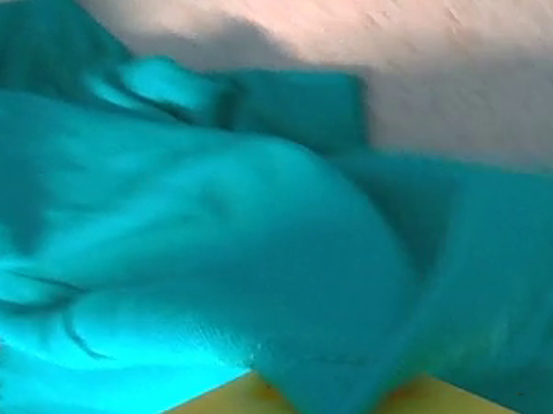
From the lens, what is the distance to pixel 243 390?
3.26 inches

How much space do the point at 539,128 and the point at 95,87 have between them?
192 mm

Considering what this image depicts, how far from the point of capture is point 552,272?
19.5 centimetres

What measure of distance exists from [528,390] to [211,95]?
0.161 metres

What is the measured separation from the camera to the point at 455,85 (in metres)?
0.249

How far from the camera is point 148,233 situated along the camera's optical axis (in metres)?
0.240

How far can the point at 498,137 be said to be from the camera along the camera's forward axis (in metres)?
0.238

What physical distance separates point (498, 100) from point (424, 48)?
36 millimetres

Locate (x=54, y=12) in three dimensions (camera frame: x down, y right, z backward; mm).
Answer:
(-101, -114, -372)

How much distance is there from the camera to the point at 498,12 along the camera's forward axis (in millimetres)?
241

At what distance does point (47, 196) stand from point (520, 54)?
16.9 cm

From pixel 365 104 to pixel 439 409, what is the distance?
20.6 centimetres

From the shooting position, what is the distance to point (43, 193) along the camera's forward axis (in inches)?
10.13

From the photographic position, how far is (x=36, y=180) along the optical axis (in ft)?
0.854

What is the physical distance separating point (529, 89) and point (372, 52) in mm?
65

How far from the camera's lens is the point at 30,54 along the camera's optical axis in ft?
1.162

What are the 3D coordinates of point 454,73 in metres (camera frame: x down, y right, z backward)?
(-0.047, 0.063, -0.250)

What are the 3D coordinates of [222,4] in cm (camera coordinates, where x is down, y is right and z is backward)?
(-9.3, -2.5, -32.7)
